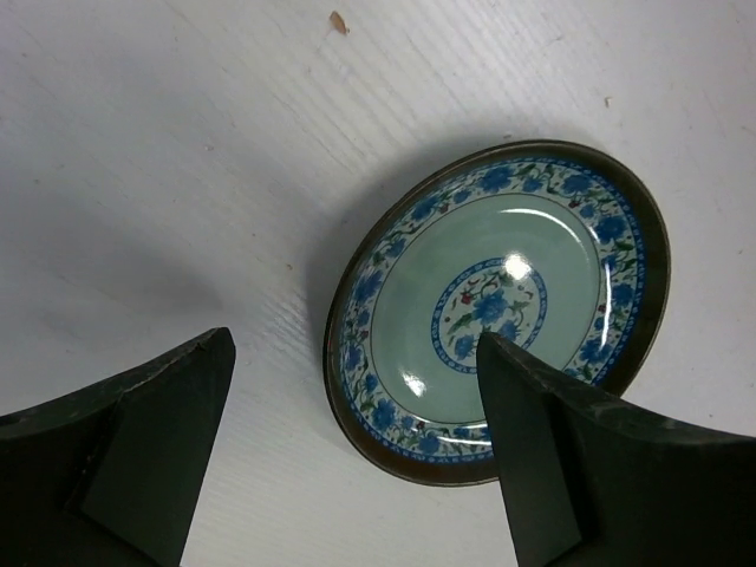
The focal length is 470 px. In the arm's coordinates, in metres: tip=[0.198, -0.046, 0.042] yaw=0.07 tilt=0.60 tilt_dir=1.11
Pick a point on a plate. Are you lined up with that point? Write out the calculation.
Plate: pixel (532, 242)
Where the gripper would land if it went straight down: (341, 323)
Gap right in the picture ≈ 0.082 m
Gap up in the picture ≈ 0.019 m
Picture right, in the arm's axes = (cos(yaw), sin(yaw)) = (cos(0.07), sin(0.07)) = (0.998, 0.070)
Picture up, in the arm's axes = (-sin(yaw), cos(yaw)) = (-0.070, 0.998)
Move = gap right * picture right + gap up * picture up = 0.082 * (0.998, 0.070) + 0.019 * (-0.070, 0.998) = (0.081, 0.025) m
Target = tip + move = (0.198, -0.046) + (0.081, 0.025) = (0.279, -0.021) m
Length of the move = sqrt(0.081^2 + 0.025^2) = 0.085 m
Lined up (within 0.02 m)? 0.085 >= 0.02, so no
